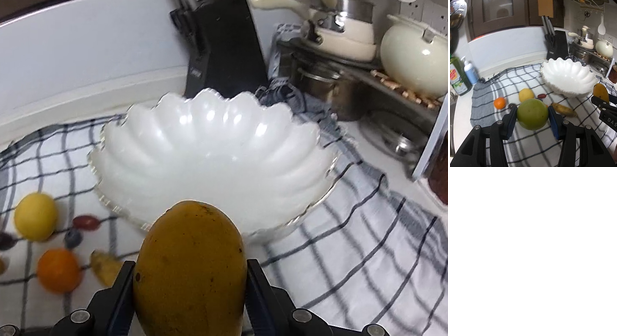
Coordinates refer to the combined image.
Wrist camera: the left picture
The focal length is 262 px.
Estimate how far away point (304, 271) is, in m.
0.24
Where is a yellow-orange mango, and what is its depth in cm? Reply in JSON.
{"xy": [190, 292], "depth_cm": 9.1}
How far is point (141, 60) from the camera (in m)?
0.49
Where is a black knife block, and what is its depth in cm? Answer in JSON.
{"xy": [224, 46], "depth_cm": 40.7}
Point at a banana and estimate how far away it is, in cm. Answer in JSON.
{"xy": [105, 266], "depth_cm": 22.8}
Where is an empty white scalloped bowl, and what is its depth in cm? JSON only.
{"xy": [211, 152], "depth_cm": 38.1}
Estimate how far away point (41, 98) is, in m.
0.46
